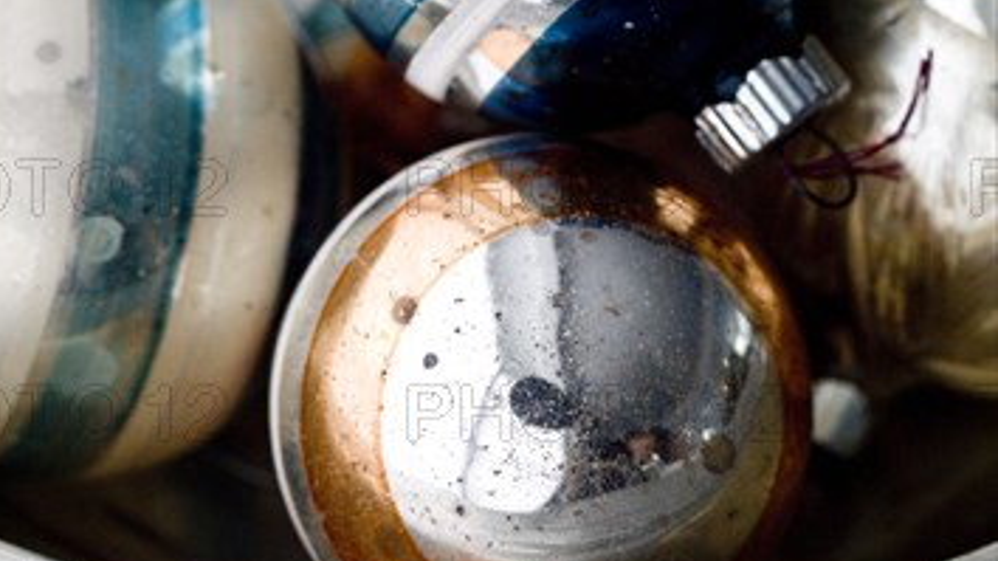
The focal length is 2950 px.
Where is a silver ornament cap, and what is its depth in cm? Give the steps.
Position in the image: (771, 105)
Edge pixels: (706, 148), (833, 60)
Apparent span = √((833 - 706)² + (148 - 60)²) = 155 px
True span ≈ 1.7 cm
Depth = focal length · true span / apparent span = 2950 · 1.7 / 155 = 32.4 cm
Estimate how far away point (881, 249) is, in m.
0.34
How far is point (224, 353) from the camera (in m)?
0.34
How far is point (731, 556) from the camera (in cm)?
32.1
